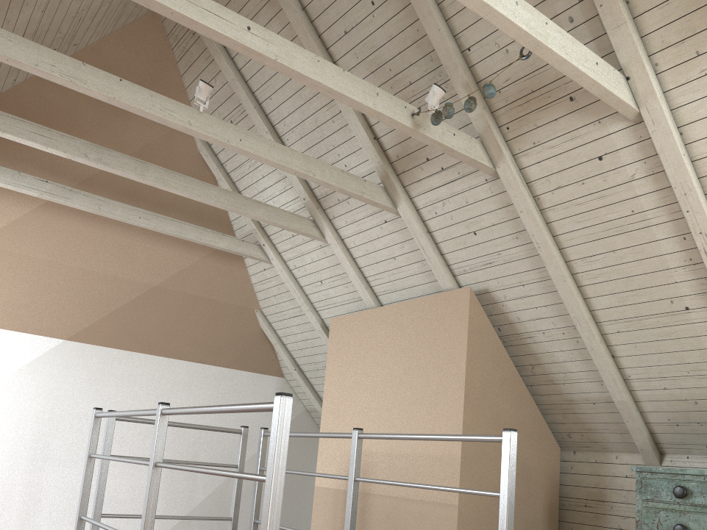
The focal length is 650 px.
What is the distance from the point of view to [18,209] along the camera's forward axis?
11.8 feet

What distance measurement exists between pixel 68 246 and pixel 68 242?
0.08 ft

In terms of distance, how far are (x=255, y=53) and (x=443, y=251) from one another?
1397mm

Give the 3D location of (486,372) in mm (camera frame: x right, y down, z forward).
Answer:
(622, 499, 2981)

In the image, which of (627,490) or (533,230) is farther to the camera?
(627,490)

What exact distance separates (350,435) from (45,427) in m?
2.27

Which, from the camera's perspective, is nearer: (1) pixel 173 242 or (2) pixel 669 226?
(2) pixel 669 226

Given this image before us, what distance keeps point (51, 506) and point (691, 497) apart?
3.44 m

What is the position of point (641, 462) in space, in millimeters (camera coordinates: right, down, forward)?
(1356, 921, 2945)

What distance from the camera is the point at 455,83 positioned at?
2.56m

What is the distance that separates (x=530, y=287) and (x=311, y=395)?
225cm

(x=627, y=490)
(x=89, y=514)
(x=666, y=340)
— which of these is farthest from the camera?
(x=89, y=514)

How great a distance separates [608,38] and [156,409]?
1.89 m

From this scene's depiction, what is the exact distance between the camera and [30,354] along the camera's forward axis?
386cm

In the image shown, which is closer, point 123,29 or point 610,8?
point 610,8

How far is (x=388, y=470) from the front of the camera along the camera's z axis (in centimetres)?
314

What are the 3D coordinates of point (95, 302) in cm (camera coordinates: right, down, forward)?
(-159, 23, 399)

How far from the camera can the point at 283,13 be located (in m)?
2.99

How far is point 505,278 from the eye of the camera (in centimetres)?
295

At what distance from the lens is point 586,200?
2.49 meters

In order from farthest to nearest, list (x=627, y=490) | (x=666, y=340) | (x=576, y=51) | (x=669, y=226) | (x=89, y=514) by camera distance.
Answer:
1. (x=89, y=514)
2. (x=627, y=490)
3. (x=666, y=340)
4. (x=669, y=226)
5. (x=576, y=51)

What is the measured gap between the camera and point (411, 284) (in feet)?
11.1

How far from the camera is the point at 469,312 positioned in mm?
2987
